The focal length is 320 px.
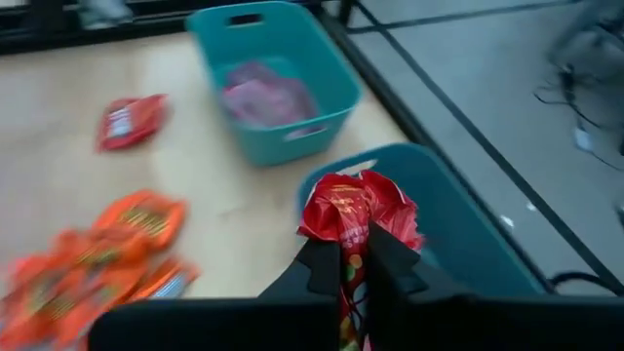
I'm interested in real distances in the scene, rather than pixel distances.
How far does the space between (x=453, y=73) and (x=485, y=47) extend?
501 mm

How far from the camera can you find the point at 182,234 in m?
0.300

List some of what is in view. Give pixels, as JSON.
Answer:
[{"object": "red candy packet", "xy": [360, 211]}]

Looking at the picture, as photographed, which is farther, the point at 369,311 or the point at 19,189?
the point at 19,189

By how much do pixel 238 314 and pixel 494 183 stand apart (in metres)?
1.760

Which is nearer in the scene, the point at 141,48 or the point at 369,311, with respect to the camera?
the point at 369,311

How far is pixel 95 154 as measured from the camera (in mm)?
332

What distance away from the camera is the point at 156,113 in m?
0.359

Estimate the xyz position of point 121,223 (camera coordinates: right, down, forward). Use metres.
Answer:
(-0.173, 0.042, 0.281)

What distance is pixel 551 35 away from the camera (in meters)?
2.516

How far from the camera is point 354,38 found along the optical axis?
6.803 ft

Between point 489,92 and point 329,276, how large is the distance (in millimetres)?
2259

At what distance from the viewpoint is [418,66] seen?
2.002 meters

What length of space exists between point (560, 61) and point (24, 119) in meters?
3.010

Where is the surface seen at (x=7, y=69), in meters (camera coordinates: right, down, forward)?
(-0.368, -0.129, 0.376)

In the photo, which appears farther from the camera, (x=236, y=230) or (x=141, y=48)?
(x=141, y=48)

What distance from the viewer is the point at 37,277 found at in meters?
0.241

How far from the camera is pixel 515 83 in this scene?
2.057m
